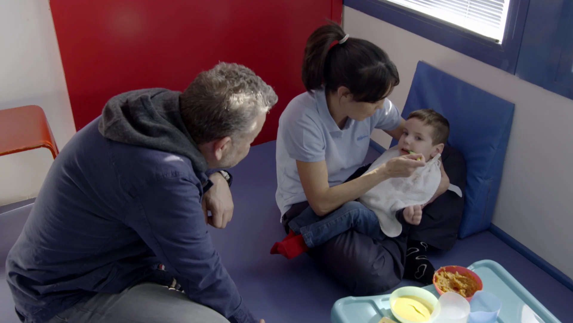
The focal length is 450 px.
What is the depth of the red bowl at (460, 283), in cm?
165.3
